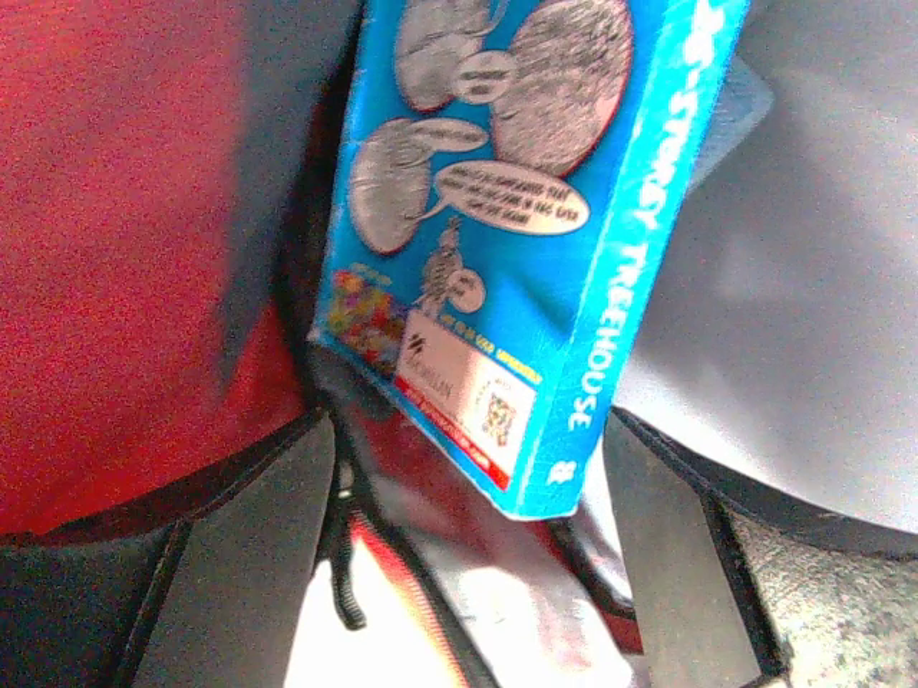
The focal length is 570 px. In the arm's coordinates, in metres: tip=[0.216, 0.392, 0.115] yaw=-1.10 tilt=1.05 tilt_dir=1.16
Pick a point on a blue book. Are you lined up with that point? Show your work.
Blue book: at (524, 135)
Going straight down, the gripper lands at: (633, 381)
Error right in the image ≈ 0.014 m (measured in the arm's xy plane; from this camera angle, the point appears left of the landing spot)
Error up in the image ≈ 0.071 m
Image right, in the arm's axes = (cos(yaw), sin(yaw)) = (cos(-1.10), sin(-1.10)) = (0.454, -0.891)
Image up, in the arm's axes = (-sin(yaw), cos(yaw)) = (0.891, 0.454)
Move = error right × image right + error up × image up = 0.014 × (0.454, -0.891) + 0.071 × (0.891, 0.454) = (0.070, 0.020) m
New position = tip + move = (0.216, 0.392) + (0.070, 0.020) = (0.286, 0.412) m
Length of the move = √(0.070² + 0.020²) = 0.073 m
Lined up (within 0.02 m)? 0.073 ≥ 0.02, so no
